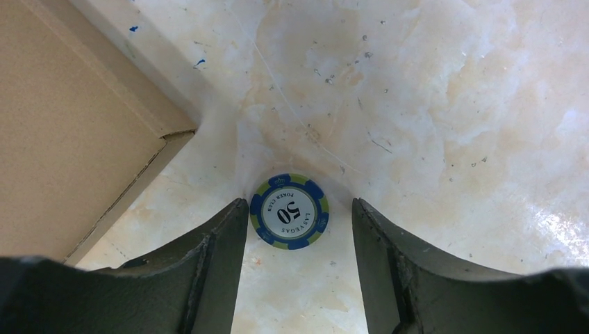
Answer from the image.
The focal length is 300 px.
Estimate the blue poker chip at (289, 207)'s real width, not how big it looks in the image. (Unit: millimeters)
roughly 39 mm
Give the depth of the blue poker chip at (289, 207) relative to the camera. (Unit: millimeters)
roughly 150 mm
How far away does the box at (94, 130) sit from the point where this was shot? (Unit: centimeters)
roughly 14.7 cm
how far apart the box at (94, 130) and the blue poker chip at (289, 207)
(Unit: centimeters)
roughly 10.4 cm
